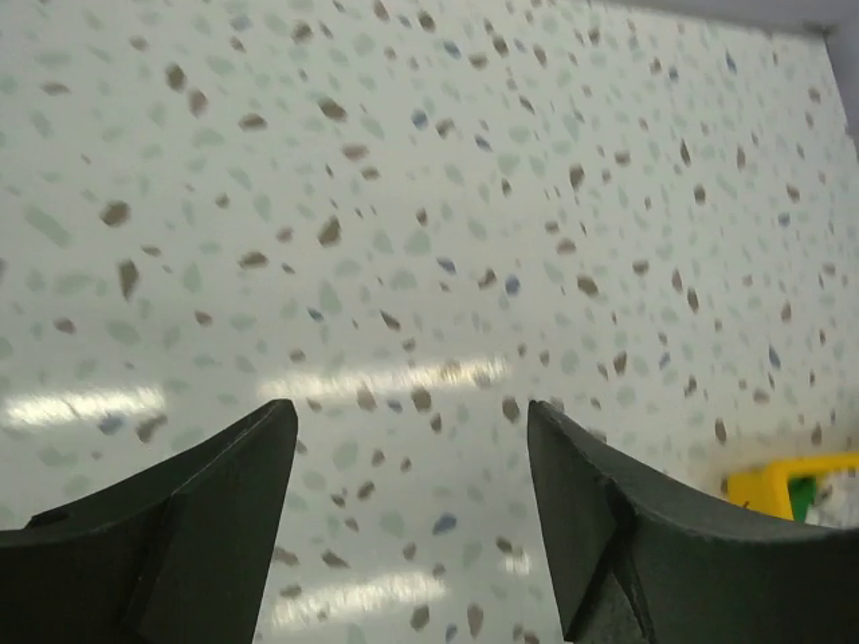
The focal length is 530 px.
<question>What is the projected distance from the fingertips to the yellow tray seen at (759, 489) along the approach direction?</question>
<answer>94 millimeters</answer>
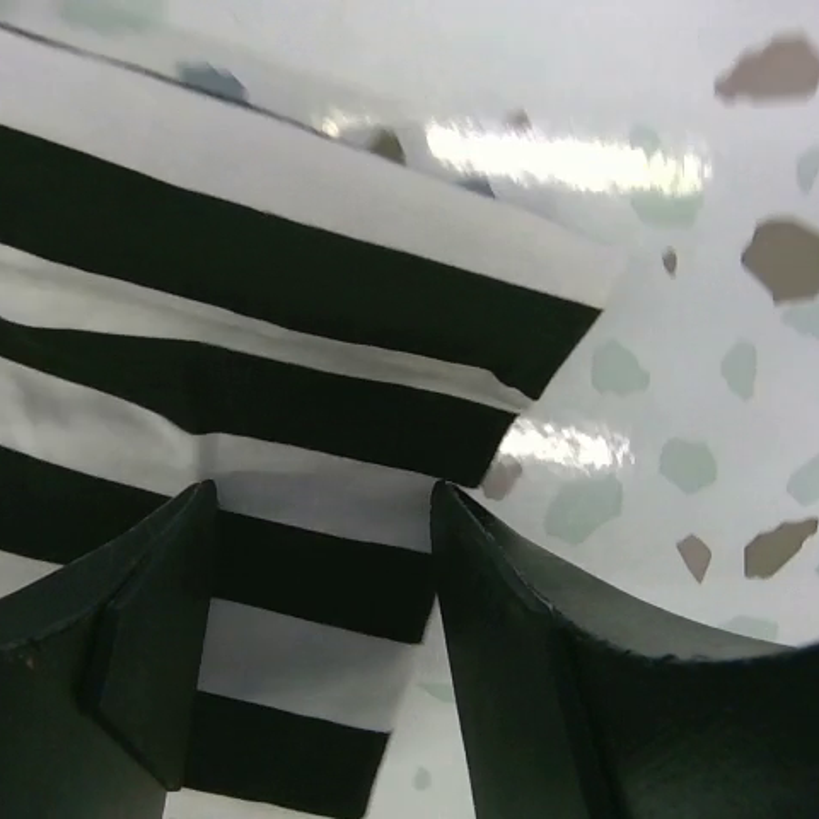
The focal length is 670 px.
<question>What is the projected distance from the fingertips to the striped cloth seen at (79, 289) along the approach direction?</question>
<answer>26 millimeters</answer>
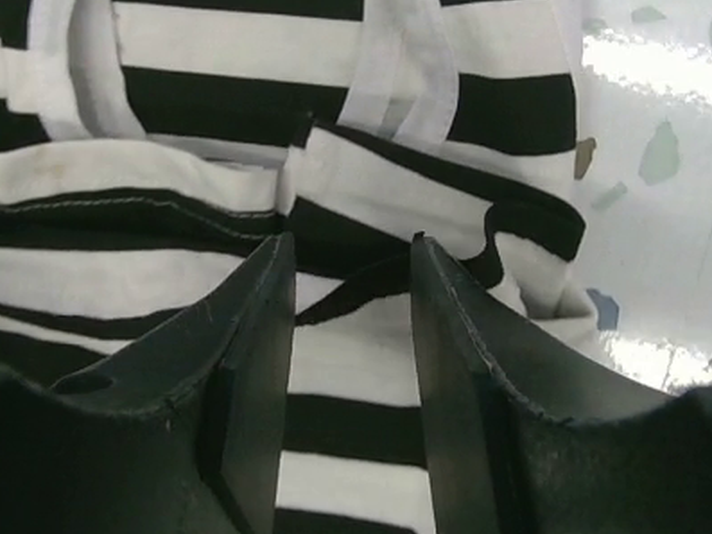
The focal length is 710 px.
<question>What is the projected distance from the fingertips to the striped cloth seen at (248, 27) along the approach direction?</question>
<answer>83 millimeters</answer>
